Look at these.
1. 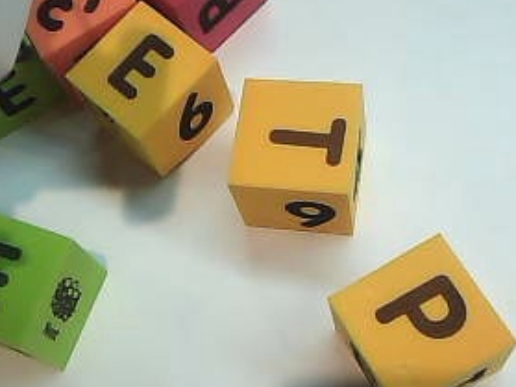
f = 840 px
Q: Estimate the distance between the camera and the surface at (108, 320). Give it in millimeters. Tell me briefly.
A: Roughly 385mm.
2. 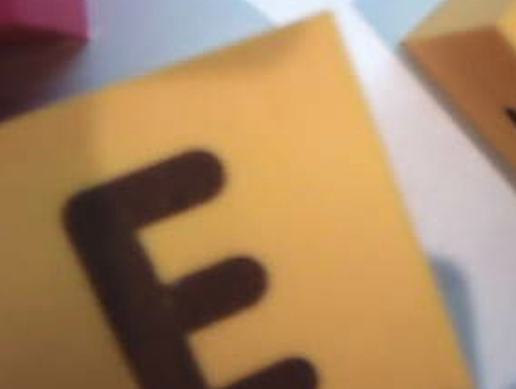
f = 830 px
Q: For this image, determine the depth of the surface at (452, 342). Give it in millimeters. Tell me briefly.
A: Estimated at 93mm.
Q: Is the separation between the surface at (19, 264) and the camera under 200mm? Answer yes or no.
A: yes
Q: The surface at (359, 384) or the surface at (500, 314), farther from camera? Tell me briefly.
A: It would be the surface at (500, 314).
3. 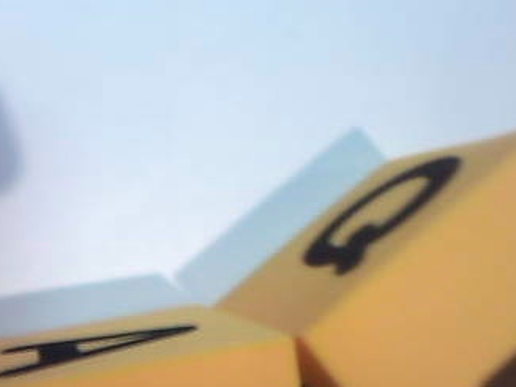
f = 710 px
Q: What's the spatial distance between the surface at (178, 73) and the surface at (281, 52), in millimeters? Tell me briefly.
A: The distance is about 23mm.
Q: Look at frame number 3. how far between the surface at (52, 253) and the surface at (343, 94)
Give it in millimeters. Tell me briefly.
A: That's roughly 70mm.
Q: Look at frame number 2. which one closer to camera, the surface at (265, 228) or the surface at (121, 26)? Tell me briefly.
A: The surface at (265, 228) is the nearer one.
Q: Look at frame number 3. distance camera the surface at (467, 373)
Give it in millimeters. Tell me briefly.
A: Maybe 105mm.
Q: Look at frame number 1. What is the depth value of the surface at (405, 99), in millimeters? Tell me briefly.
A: Its depth is about 406mm.
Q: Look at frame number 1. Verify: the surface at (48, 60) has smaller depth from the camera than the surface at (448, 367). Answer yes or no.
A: no
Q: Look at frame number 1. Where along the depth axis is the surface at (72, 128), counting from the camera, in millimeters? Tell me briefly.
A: Approximately 427mm.
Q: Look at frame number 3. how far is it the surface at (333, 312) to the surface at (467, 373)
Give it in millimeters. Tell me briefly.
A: Straight line: 22mm.
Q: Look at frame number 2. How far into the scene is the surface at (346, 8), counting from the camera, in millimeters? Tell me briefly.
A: 137mm from the camera.
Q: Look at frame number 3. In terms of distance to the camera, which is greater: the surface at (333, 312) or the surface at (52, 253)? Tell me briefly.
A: The surface at (52, 253) is the more distant one.
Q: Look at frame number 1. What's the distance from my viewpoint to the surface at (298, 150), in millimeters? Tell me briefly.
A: About 348mm.
